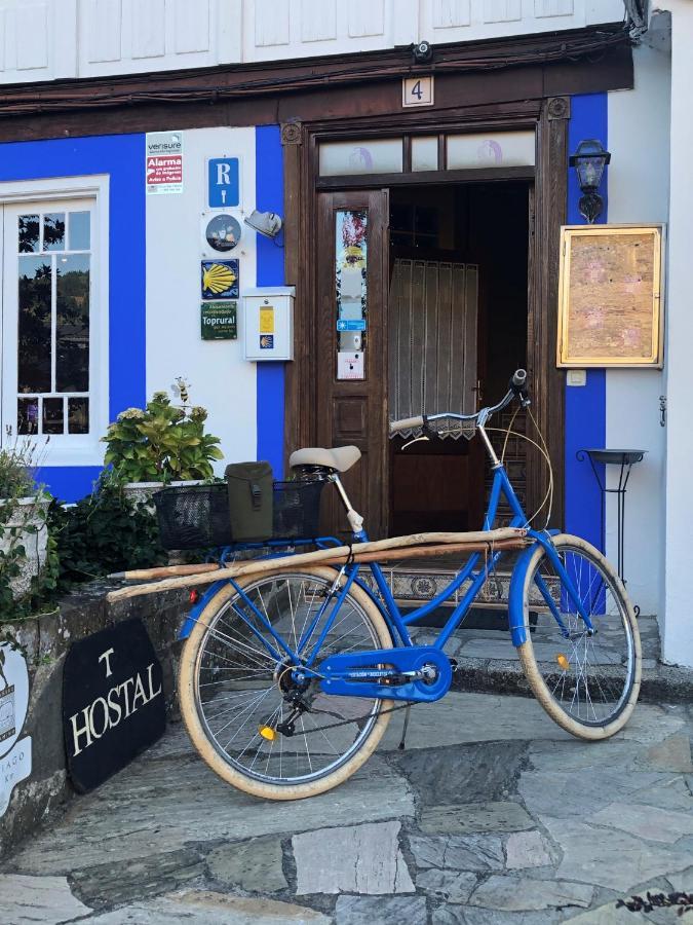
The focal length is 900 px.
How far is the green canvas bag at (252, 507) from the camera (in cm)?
303.7
